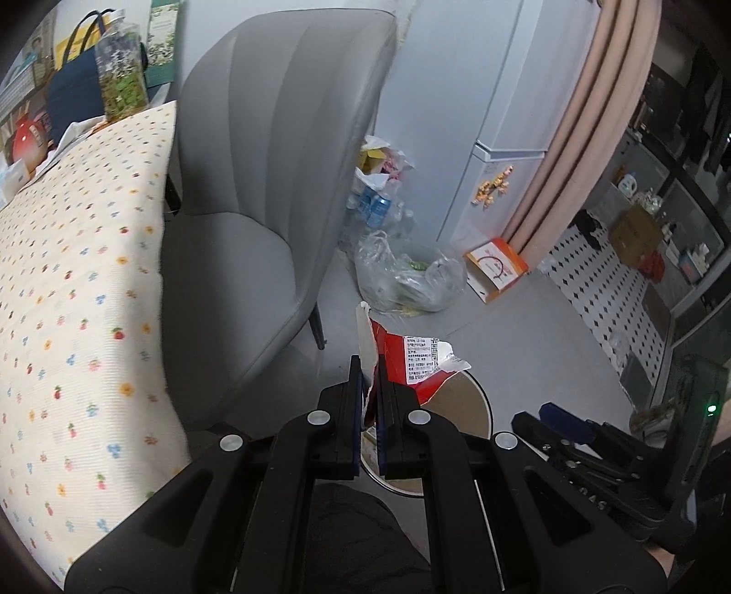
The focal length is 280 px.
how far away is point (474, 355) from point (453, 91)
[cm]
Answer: It's about 88 centimeters.
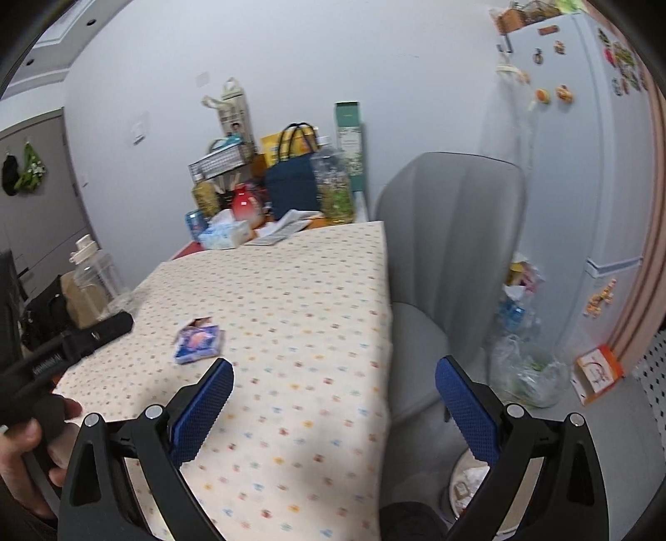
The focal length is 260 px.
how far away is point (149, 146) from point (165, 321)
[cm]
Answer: It's about 112 centimeters.
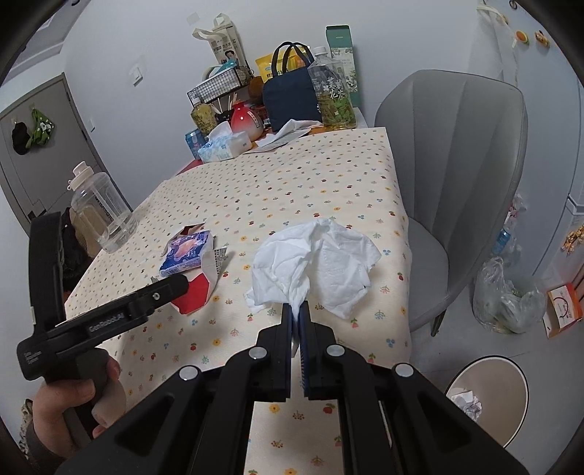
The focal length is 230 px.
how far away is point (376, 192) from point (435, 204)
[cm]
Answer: It's about 39 centimeters.
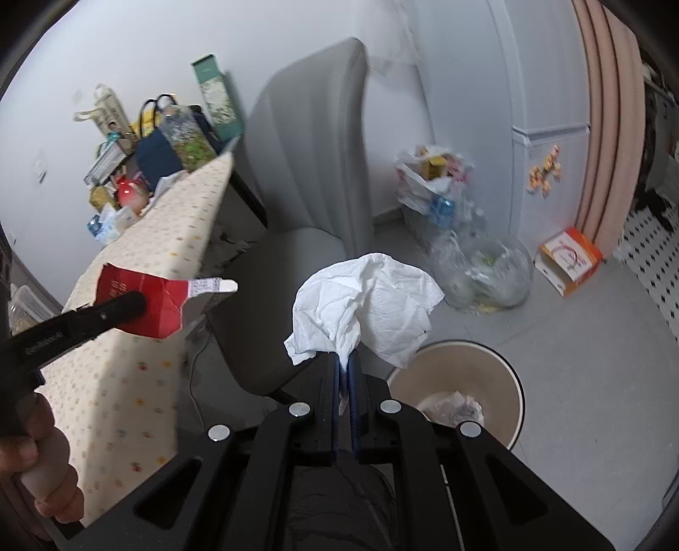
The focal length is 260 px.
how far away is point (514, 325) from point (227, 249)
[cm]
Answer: It's about 126 centimeters.
